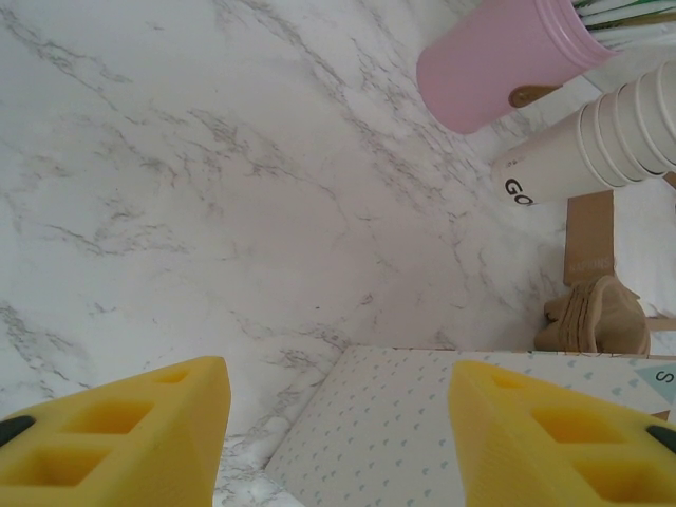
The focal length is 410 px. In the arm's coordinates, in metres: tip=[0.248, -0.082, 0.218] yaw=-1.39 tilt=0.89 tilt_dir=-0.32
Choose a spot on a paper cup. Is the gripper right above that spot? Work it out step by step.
Paper cup: pixel (547, 168)
Spot straight below the gripper: (179, 360)
Offset right in the image ≈ 0.309 m
Offset up in the image ≈ 0.185 m
Image right, in the arm's axes = (cos(yaw), sin(yaw)) = (cos(-1.39), sin(-1.39)) = (0.180, -0.984)
Image up, in the arm's axes = (-sin(yaw), cos(yaw)) = (0.984, 0.180)
Move = offset right * image right + offset up * image up = 0.309 * (0.180, -0.984) + 0.185 * (0.984, 0.180) = (0.238, -0.271) m
Goal = tip + move = (0.248, -0.082) + (0.238, -0.271) = (0.486, -0.353) m
Distance to move = sqrt(0.238^2 + (-0.271)^2) = 0.361 m
Lined up (within 0.02 m)? 0.361 >= 0.02, so no
